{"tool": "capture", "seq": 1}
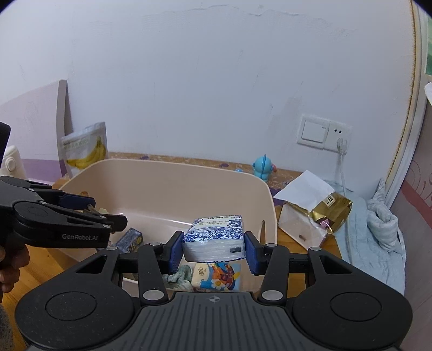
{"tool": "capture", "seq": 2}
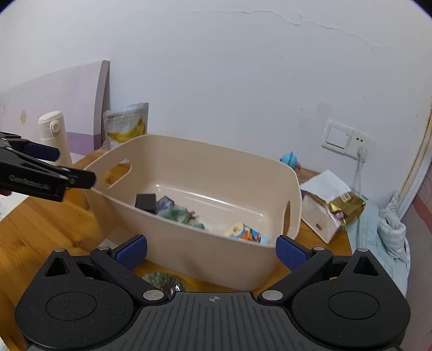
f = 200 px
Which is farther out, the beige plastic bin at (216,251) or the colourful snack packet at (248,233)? colourful snack packet
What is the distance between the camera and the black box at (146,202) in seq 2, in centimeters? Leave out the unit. 30.4
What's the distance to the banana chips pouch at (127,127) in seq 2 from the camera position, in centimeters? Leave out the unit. 46.5
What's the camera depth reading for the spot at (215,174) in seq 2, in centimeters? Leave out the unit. 38.6
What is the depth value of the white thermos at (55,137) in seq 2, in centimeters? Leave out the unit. 31.4
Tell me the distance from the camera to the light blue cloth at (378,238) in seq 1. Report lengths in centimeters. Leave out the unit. 39.7
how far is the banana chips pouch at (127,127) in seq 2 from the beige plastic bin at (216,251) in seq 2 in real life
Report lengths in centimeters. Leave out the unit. 41.7
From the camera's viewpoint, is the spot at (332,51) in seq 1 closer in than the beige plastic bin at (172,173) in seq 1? no
